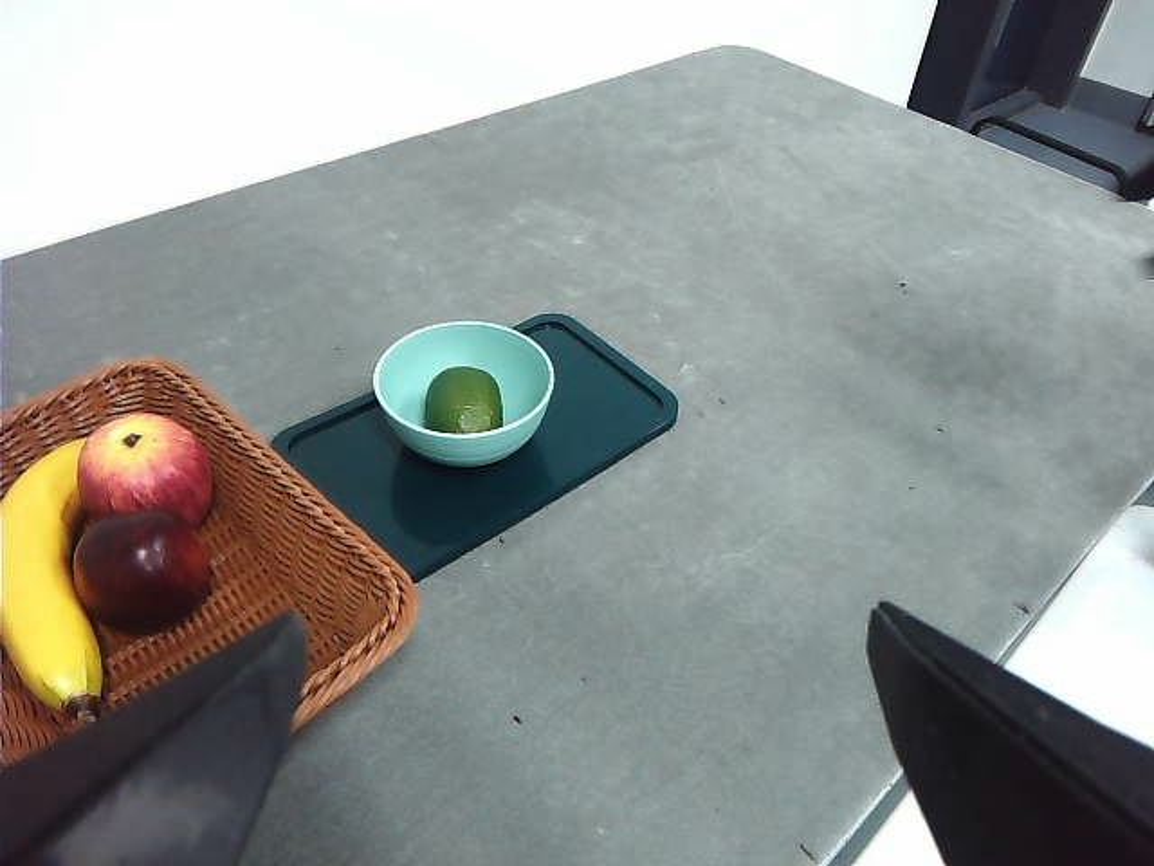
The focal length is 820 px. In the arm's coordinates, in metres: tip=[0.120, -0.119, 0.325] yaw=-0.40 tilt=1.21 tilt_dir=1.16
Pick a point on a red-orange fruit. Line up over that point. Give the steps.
Red-orange fruit: at (145, 466)
Going straight down, the gripper lands: below the picture
Error right in the picture ≈ -0.242 m
Error up in the picture ≈ 0.259 m
Picture right, in the arm's axes = (cos(yaw), sin(yaw)) = (cos(-0.40), sin(-0.40)) = (0.921, -0.389)
Picture up, in the arm's axes = (-sin(yaw), cos(yaw)) = (0.389, 0.921)
Move = error right · picture right + error up · picture up = -0.242 · (0.921, -0.389) + 0.259 · (0.389, 0.921) = (-0.122, 0.333) m
Target = tip + move = (0.120, -0.119) + (-0.122, 0.333) = (-0.002, 0.214) m
Length of the move = √((-0.122)² + 0.333²) = 0.355 m
Lined up before moving (within 0.02 m)? 0.355 ≥ 0.02, so no
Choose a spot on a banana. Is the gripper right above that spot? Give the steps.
Banana: at (38, 580)
Going straight down, the gripper lands: below the picture
Error right in the picture ≈ -0.282 m
Error up in the picture ≈ 0.200 m
Picture right, in the arm's axes = (cos(yaw), sin(yaw)) = (cos(-0.40), sin(-0.40)) = (0.921, -0.389)
Picture up, in the arm's axes = (-sin(yaw), cos(yaw)) = (0.389, 0.921)
Move = error right · picture right + error up · picture up = -0.282 · (0.921, -0.389) + 0.200 · (0.389, 0.921) = (-0.182, 0.294) m
Target = tip + move = (0.120, -0.119) + (-0.182, 0.294) = (-0.062, 0.175) m
Length of the move = √((-0.182)² + 0.294²) = 0.346 m
Lined up (within 0.02 m)? 0.346 ≥ 0.02, so no
